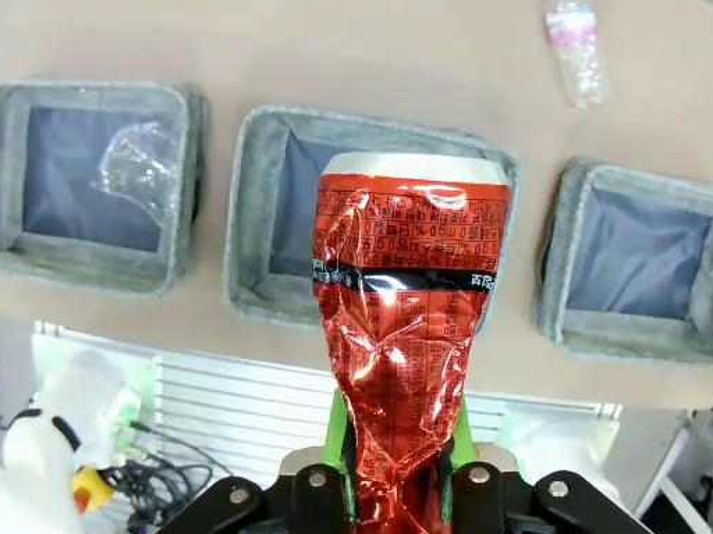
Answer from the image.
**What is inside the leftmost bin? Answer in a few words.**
A clear, crinkled plastic item

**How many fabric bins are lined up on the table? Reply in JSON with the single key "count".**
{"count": 3}

**Any idea how far the point at (255, 84) is from the spot at (405, 365)? Use cm. Format: JSON**
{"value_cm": 49.1}

**Taking 30 cm as the threshold, is the spot at (405, 365) beyond it from the camera? Format: JSON**
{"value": false}

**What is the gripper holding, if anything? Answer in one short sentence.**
The gripper is holding a shiny red plastic or foil packet.

